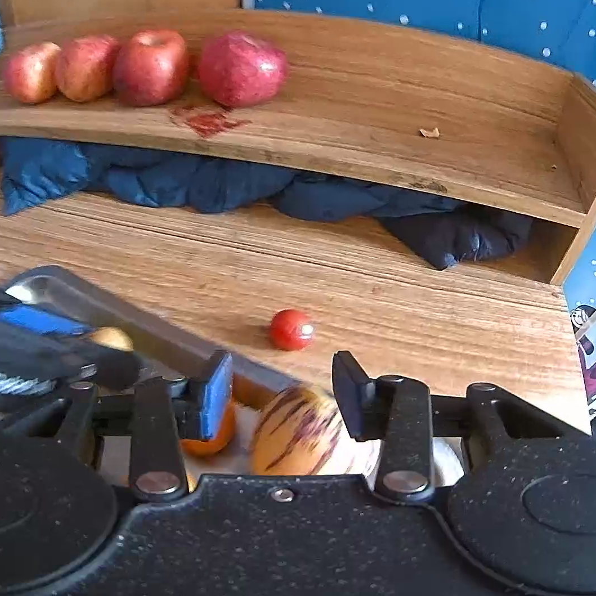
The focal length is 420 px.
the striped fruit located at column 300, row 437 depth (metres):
0.149
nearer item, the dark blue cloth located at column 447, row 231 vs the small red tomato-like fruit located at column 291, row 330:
small red tomato-like fruit
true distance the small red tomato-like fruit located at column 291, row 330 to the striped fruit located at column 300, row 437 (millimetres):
84
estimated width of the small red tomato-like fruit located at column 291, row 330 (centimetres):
2.5
